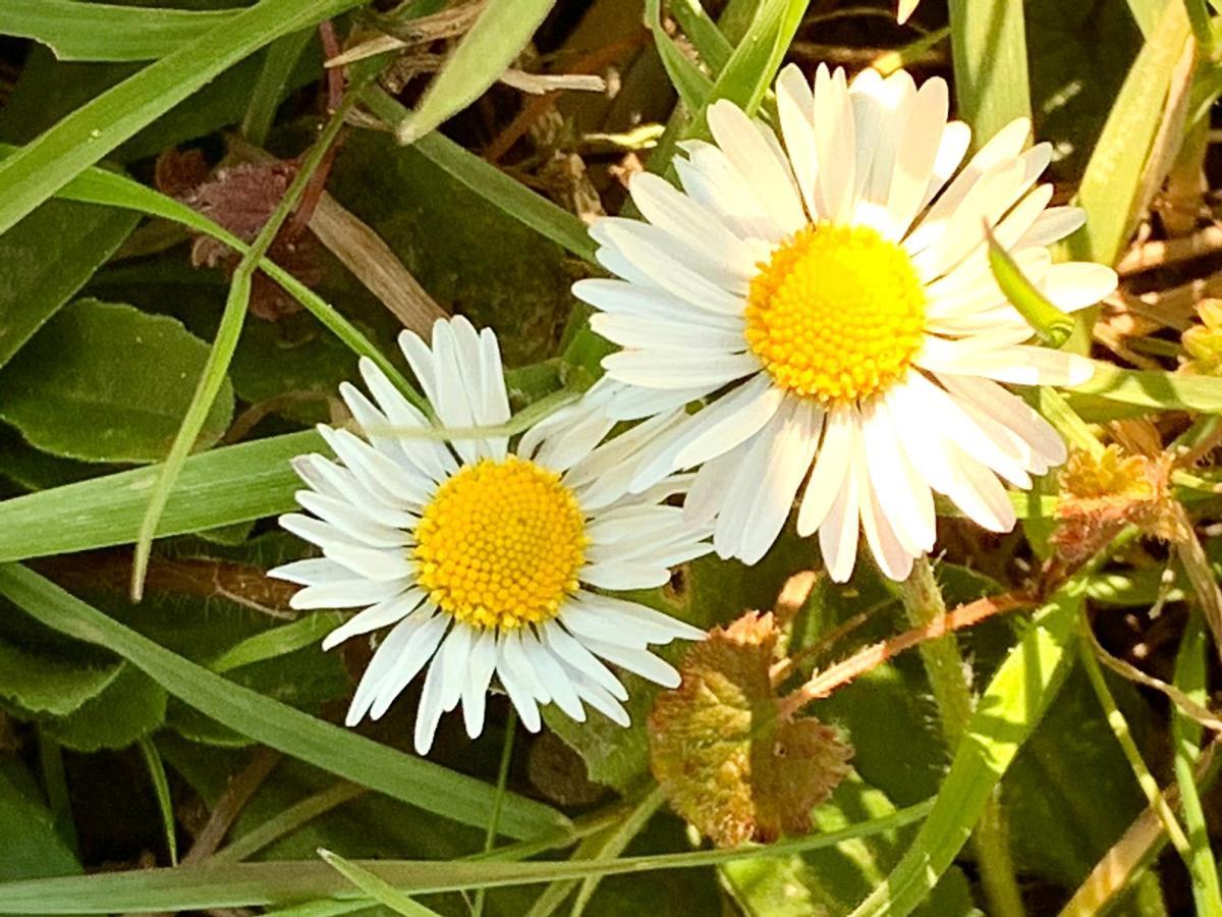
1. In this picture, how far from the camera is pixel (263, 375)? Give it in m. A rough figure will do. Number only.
0.12
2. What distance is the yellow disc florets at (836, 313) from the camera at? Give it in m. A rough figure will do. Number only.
0.10
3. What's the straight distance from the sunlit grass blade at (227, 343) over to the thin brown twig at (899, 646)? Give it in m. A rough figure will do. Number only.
0.04
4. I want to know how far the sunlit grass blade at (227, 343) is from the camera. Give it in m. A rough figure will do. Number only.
0.10
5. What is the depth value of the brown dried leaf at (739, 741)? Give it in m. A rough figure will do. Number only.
0.11
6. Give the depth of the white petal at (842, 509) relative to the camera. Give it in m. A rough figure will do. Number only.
0.10
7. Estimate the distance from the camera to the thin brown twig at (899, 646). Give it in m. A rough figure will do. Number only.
0.11
